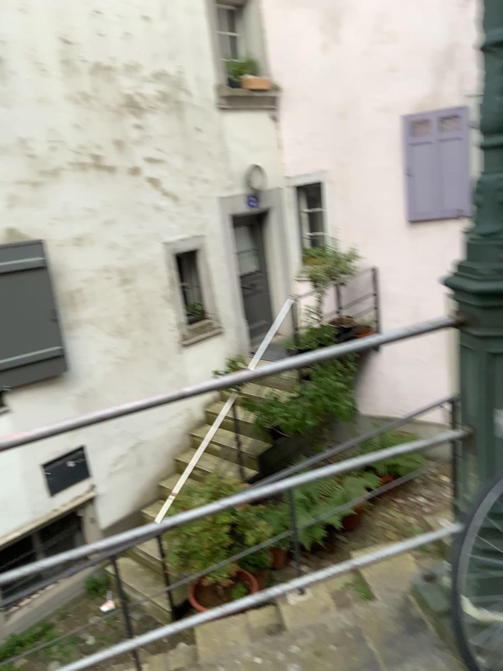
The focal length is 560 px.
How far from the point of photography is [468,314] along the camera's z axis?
1.36 meters

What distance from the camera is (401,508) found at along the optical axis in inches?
156

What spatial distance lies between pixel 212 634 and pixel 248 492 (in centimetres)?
220

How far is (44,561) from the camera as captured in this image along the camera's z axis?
131 cm

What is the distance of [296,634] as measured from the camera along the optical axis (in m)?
1.73

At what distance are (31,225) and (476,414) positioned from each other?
4412mm

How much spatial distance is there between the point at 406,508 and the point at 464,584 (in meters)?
2.37

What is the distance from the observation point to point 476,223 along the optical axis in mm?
1335

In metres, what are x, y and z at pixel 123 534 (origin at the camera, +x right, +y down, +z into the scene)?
(-0.33, 0.52, 1.44)

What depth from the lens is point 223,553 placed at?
13.8ft

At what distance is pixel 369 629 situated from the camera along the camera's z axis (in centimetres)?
169

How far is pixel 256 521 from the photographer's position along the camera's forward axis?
14.8 feet

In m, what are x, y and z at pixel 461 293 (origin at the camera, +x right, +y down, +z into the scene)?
(0.51, -0.10, 1.35)

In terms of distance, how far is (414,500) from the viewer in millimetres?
4059

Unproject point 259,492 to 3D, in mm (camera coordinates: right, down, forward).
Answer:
(20, 456, 1593)
